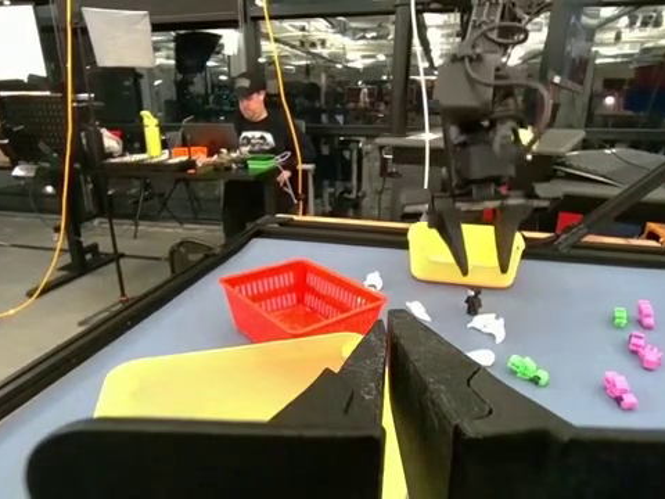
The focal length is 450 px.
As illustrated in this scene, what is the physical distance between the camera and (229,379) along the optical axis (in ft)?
1.07

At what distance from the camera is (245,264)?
0.69m

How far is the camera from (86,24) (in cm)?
272.4

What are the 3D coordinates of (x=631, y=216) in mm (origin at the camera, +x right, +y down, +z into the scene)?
(608, -66, 909)

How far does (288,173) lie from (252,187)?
217mm

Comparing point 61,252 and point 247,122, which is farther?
point 61,252

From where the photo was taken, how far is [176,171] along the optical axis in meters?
2.16

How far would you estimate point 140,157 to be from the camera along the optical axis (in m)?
2.36

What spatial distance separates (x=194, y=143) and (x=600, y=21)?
3.11 m

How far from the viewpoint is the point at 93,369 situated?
0.42 meters

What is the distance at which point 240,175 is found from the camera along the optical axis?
7.027 feet

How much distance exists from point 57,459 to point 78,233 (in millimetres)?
3233

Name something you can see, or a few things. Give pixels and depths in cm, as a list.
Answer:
- red plastic basket [298, 300]: 54.3 cm

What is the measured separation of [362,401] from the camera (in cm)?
6.3

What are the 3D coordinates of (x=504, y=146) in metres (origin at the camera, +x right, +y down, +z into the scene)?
(0.176, -0.106, 0.460)

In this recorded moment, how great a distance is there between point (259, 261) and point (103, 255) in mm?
2890

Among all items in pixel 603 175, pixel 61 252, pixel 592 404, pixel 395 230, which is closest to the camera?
pixel 592 404
